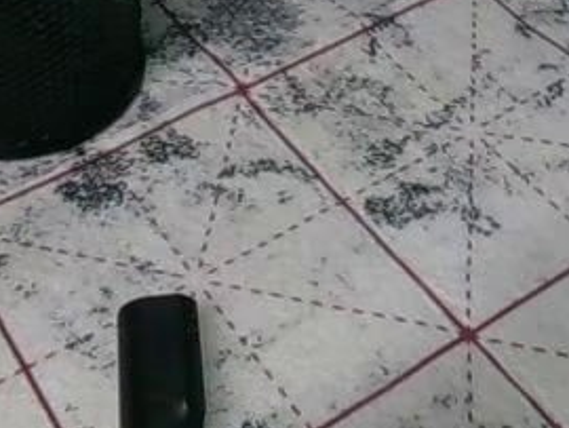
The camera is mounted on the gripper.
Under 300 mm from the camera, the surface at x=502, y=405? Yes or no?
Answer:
Yes
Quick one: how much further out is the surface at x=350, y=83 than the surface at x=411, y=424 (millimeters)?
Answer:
~66 mm
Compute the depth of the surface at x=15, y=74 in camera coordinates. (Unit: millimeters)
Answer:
~213 mm
